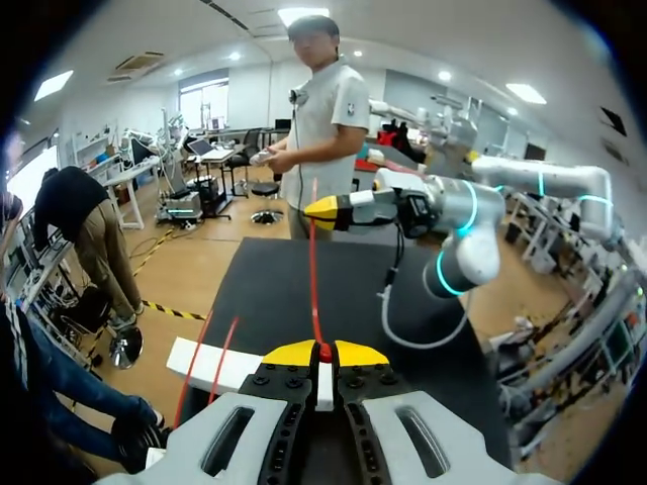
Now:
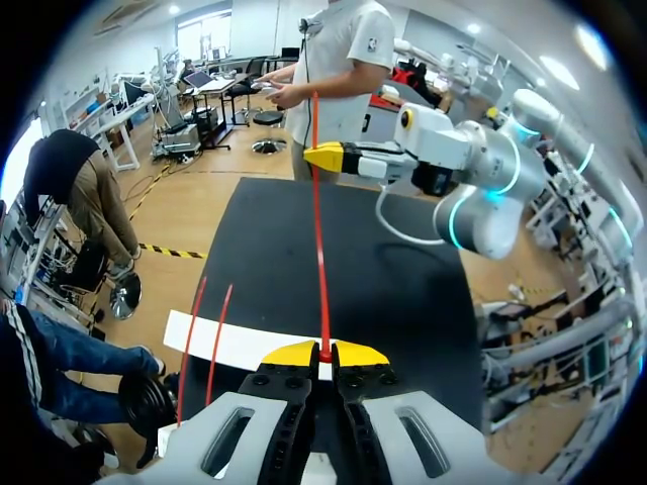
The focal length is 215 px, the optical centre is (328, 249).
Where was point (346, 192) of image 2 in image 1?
[341, 247]
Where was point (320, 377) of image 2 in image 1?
[324, 397]
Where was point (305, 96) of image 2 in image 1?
[296, 162]
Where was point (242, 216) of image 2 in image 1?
[245, 269]
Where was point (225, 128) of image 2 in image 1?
[226, 199]
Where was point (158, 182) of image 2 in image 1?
[161, 245]
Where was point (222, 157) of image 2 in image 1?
[223, 226]
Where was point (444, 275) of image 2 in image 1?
[441, 308]
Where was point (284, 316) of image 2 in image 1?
hidden
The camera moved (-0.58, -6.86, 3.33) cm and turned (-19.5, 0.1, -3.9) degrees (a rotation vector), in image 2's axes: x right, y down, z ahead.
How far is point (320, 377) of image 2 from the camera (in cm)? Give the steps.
Same point in image 1: (324, 397)
Lens distortion: too large to triangulate
Estimated depth ≈ 26.0 cm
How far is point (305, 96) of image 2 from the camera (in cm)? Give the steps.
Same point in image 1: (296, 162)
Lens distortion: too large to triangulate
Estimated depth ≈ 52.4 cm
